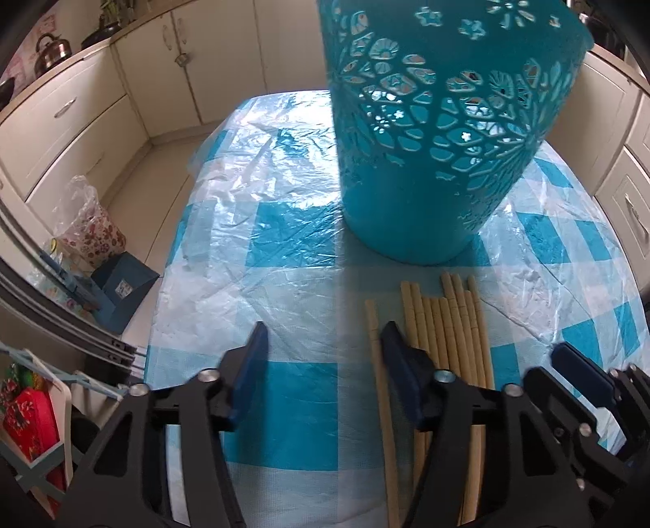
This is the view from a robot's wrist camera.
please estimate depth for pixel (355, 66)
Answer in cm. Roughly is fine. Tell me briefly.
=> Somewhere near 6 centimeters.
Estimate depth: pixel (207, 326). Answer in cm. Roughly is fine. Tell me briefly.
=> Approximately 12 centimeters.
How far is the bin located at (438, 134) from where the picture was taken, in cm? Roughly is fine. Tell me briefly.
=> The depth is 7 centimeters.
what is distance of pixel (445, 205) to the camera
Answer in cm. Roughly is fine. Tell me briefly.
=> Somewhere near 9 centimeters.
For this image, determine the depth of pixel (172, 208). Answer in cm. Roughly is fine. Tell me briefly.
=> Approximately 79 centimeters.
